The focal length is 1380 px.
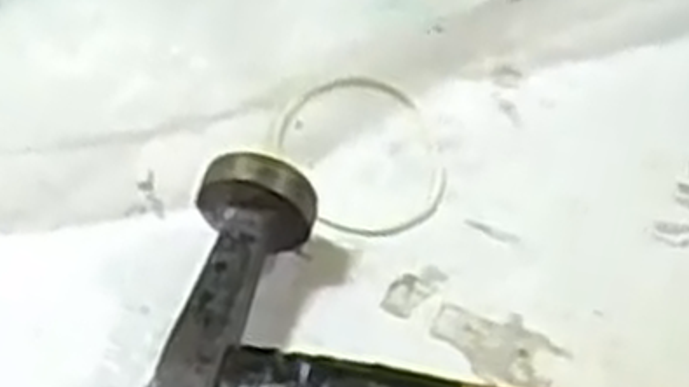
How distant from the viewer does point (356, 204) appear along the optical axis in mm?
349

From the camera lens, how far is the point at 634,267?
0.341 meters

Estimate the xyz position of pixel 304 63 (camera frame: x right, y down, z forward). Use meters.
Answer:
(-0.011, -0.035, 0.373)

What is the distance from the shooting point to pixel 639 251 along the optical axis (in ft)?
1.129

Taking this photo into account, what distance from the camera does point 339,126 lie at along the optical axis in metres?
0.367

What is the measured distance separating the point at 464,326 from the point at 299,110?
78mm

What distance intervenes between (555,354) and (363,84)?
9.5 centimetres

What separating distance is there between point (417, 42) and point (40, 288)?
12.3cm

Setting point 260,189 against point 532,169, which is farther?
point 532,169

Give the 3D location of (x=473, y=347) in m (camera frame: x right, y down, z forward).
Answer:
(0.031, 0.037, 0.326)

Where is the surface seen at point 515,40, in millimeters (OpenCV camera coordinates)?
(47, -42, 386)

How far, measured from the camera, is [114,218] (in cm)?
34.8

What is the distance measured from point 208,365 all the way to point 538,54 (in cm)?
14.3

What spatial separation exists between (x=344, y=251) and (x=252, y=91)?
55mm

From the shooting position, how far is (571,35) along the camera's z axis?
15.26 inches

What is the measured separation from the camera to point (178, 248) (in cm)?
34.3

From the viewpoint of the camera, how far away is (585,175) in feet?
1.177

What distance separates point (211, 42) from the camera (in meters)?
0.367

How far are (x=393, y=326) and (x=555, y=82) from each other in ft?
0.300
